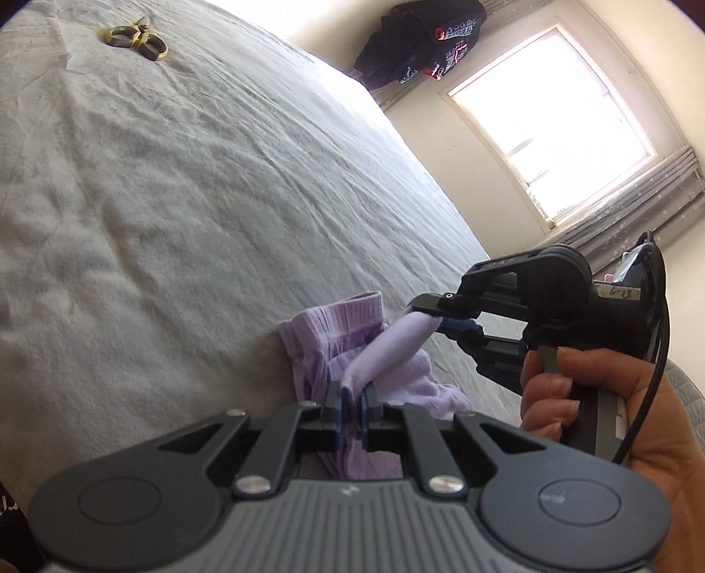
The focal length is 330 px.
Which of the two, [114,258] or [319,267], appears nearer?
[114,258]

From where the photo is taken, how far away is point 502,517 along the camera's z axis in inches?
1.91

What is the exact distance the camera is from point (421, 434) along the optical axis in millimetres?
83

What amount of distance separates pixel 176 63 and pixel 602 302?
503mm

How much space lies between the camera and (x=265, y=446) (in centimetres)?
7.5

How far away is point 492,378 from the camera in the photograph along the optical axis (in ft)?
0.785

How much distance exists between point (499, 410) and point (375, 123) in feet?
3.594

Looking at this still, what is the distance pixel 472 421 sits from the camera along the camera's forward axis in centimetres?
8.7

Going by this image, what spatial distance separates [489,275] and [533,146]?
8.932ft

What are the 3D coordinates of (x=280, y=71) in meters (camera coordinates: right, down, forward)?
(-0.158, -0.543, 0.590)

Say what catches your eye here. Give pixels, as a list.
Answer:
- bright window [551, 118]

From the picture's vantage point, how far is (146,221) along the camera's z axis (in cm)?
16.5

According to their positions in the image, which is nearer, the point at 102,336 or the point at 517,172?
the point at 102,336

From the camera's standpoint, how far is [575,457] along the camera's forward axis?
6.0cm

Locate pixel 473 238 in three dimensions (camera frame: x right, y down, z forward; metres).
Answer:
(0.547, -0.324, 1.372)

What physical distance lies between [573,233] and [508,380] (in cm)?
244.2

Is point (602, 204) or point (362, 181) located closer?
point (362, 181)

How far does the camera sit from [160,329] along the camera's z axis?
144mm
